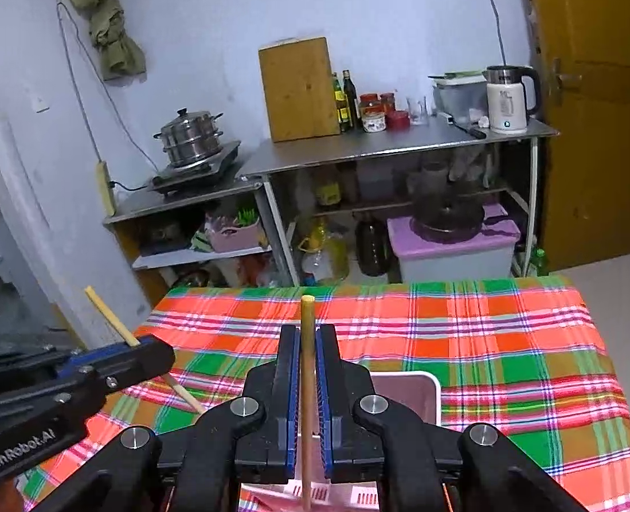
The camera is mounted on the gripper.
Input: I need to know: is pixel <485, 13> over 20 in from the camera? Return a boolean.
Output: True
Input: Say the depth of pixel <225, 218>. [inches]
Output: 53.6 in
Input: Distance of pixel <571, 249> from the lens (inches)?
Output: 53.4 in
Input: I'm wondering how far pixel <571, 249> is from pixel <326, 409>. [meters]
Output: 1.767 m
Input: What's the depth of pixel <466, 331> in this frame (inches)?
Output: 17.5 in
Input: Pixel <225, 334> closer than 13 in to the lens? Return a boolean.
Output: False
